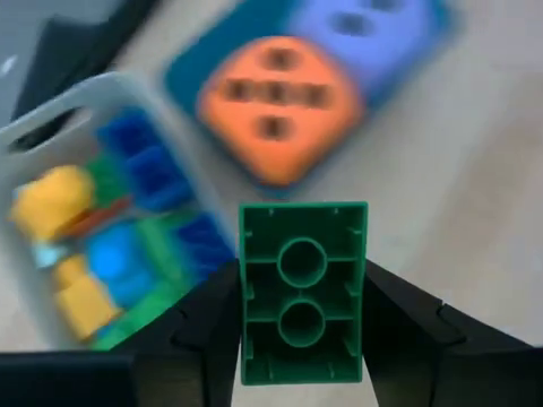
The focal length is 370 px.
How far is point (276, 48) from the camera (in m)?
0.232
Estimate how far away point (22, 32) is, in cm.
33.6
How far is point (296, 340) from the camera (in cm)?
8.7
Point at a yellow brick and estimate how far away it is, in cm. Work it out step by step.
Pixel: (86, 304)
Opposite edges: (67, 319), (105, 290)
Size in pixels = sqrt((105 - 67)^2 + (319 - 290)^2) = 48 px
Actual size ≈ 3.4 cm
Distance from the camera = focal length * actual size / size in pixels = 370 * 3.4 / 48 = 26.2 cm
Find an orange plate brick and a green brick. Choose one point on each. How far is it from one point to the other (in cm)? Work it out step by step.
Orange plate brick: at (279, 103), depth ≈ 22.4 cm
Green brick: at (302, 237), depth ≈ 8.4 cm
Difference in the image plane ≈ 7.1 cm
Depth difference = 22.4 - 8.4 = 14.0 cm
Total distance = sqrt(difference in the image plane^2 + depth difference^2) = sqrt(7.1^2 + 14.0^2) = 15.7 cm
